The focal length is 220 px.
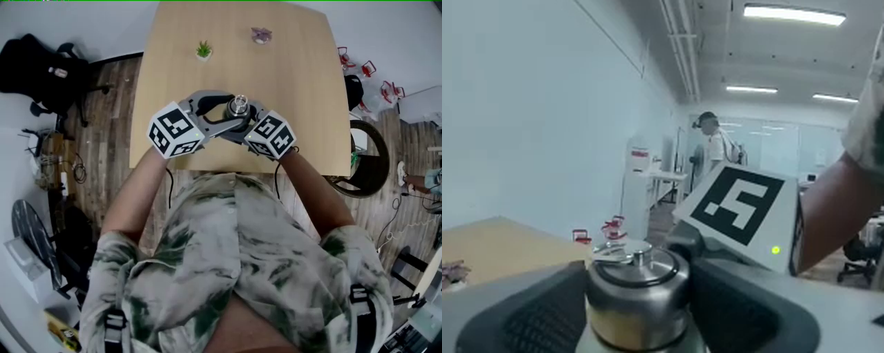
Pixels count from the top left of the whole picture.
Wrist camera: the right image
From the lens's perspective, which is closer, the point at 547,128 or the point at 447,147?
the point at 447,147

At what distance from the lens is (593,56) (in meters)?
1.606

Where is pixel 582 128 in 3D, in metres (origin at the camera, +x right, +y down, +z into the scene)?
(-0.632, -0.372, 1.613)

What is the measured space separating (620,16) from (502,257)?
95.12 inches

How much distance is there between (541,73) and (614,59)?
3.578ft

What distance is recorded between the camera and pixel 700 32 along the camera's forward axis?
429.3 centimetres

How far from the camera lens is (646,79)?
3051 mm

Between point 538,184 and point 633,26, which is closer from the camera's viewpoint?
point 538,184

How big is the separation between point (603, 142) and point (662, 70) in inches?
105.64

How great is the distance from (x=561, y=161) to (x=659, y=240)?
1964 millimetres

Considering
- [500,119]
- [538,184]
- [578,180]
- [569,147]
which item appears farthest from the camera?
[578,180]

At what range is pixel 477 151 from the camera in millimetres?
768

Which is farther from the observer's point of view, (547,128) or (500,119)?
(547,128)

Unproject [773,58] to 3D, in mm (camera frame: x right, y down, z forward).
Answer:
(2898, -2948, 4915)

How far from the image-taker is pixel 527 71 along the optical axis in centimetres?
97.0

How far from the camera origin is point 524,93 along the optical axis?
0.983 metres

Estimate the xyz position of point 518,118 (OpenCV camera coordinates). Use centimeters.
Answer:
(-75.8, -29.6, 97.7)

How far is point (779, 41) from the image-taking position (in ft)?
13.316

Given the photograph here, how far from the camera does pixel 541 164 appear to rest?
1.212 metres

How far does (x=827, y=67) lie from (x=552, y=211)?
665.0 cm

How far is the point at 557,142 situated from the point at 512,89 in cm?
49.5

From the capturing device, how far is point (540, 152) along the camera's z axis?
118.9 centimetres

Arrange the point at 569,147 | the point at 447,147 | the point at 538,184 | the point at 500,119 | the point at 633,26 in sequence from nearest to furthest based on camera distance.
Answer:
the point at 447,147, the point at 500,119, the point at 538,184, the point at 569,147, the point at 633,26
